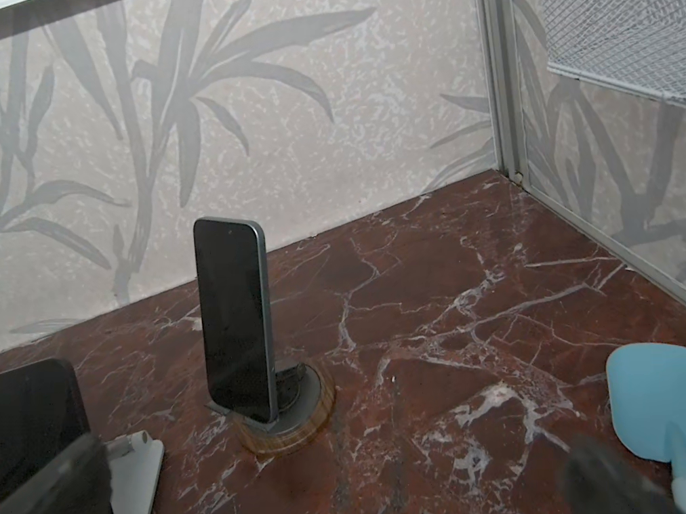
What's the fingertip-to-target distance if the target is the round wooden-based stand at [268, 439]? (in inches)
12.5
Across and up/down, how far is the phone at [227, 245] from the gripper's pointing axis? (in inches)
left 2.9, down 3.9
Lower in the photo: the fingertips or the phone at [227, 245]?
the fingertips
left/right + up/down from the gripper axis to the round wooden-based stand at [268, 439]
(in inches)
left 1.9, down 9.8
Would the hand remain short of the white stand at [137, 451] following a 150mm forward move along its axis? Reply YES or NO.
YES
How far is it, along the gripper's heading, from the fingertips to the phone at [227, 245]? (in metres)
0.230
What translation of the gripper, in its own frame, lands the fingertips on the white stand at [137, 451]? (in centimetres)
left 16.4, down 27.5, forward 20.1
